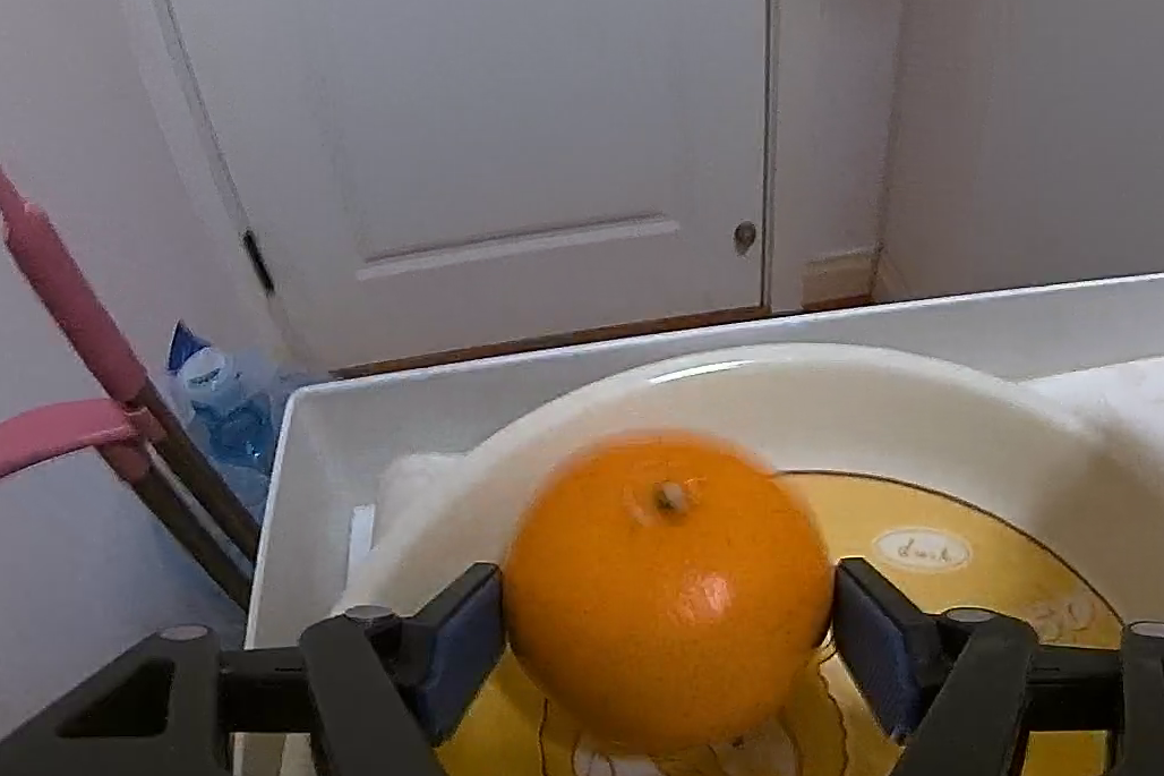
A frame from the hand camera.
The small orange at [666, 576] is how far from the camera? Report lengths in centimetres. Digits only. Answer: 12.6
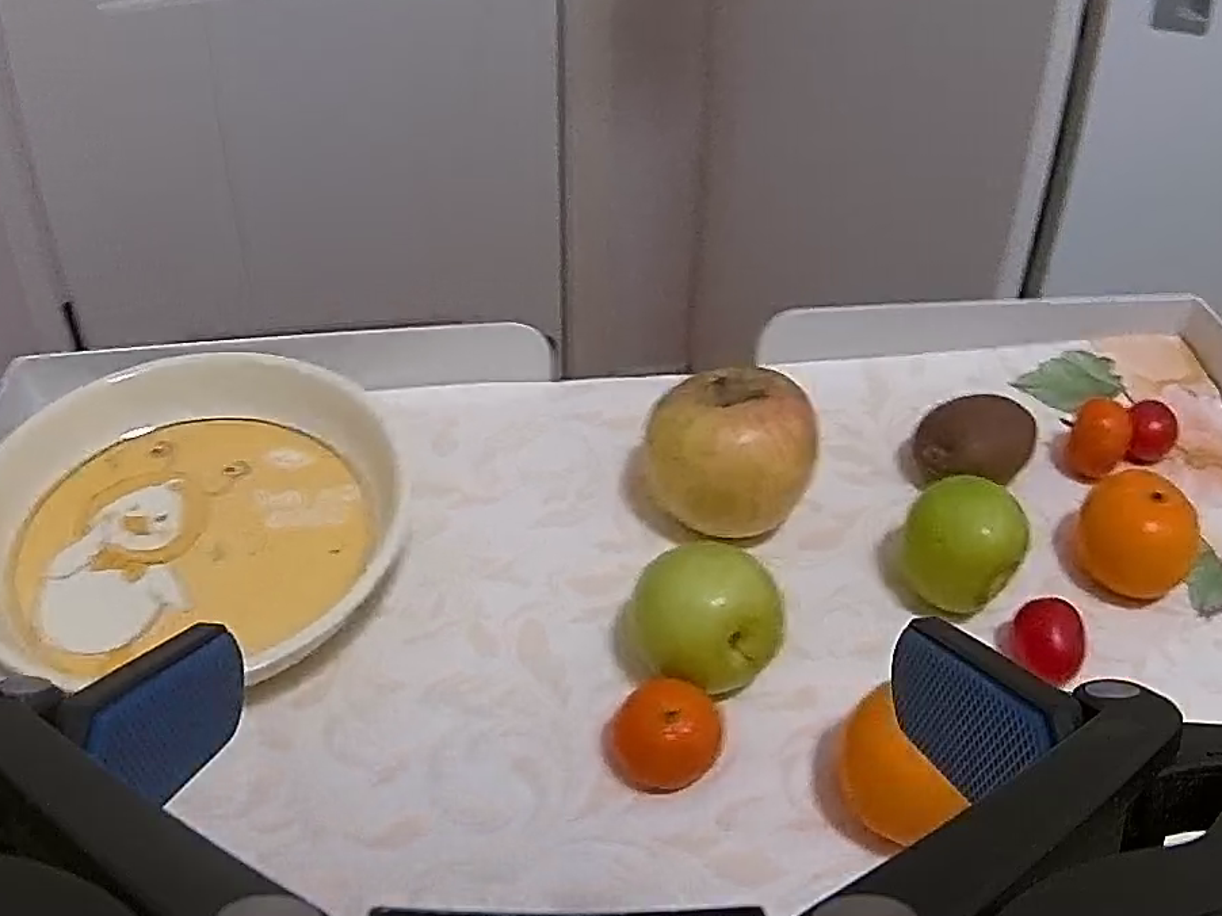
The green apple at [705, 614] is how far from the camera? Report lengths in centimetres. Digits only. Answer: 33.7
